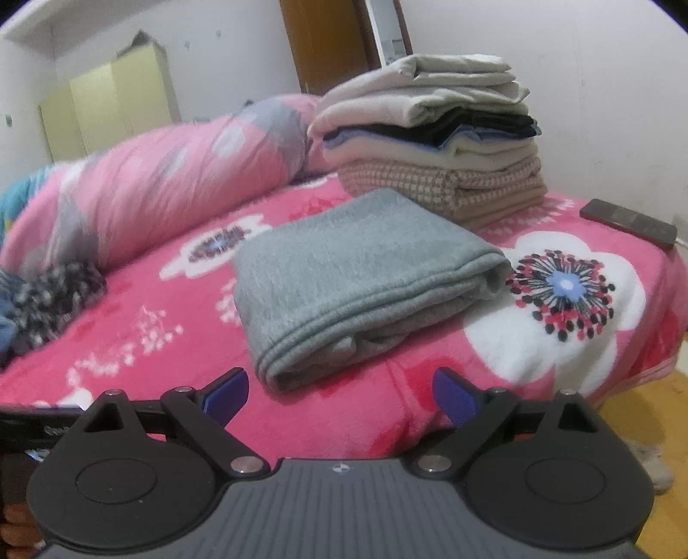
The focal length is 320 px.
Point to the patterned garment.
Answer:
[51,293]

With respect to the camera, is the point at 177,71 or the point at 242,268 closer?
the point at 242,268

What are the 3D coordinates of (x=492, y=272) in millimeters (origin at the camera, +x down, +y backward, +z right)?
(-21, -251, 127)

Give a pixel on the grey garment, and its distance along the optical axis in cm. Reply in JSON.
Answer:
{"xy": [357, 267], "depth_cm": 27.8}

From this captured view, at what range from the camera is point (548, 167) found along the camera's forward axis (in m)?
1.151

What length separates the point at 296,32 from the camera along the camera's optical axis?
1729mm

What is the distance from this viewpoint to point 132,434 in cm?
6.0

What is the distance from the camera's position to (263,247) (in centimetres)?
35.0

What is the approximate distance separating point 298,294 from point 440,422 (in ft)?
0.484

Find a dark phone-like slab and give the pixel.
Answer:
(628, 222)

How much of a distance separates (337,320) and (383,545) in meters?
0.190

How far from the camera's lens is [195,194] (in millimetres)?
708

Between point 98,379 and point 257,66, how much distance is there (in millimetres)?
2608

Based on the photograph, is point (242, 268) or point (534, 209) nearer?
point (242, 268)

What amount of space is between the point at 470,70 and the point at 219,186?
633mm

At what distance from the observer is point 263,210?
73.6 centimetres

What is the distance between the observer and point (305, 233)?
1.176ft

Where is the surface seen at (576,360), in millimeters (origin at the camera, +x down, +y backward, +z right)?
(57, -230, 212)

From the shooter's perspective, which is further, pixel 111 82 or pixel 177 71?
pixel 177 71

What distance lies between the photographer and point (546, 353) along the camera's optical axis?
22.7 cm
